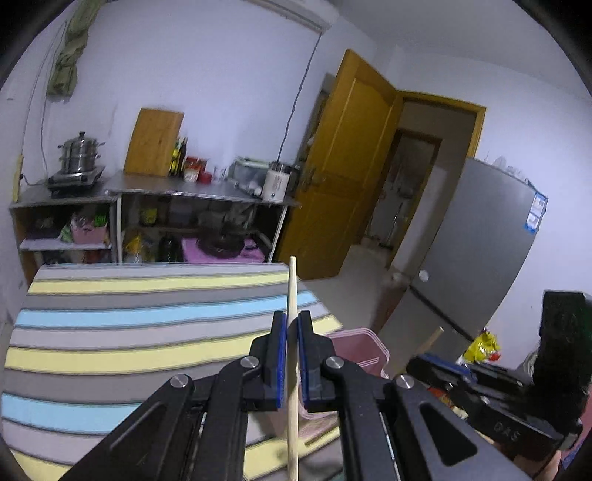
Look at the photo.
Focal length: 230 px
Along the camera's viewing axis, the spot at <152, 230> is 4.4 feet out.
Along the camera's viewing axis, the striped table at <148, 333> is 1.1 feet out.
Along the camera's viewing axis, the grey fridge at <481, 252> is 2.6 feet out.
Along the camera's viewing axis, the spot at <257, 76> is 4.0 feet out.
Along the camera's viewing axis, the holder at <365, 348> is 1.1 feet out.
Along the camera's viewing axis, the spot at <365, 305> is 6.7 feet out.
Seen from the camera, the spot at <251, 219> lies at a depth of 5.6 feet.
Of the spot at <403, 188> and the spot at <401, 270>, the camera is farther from the spot at <403, 188>.
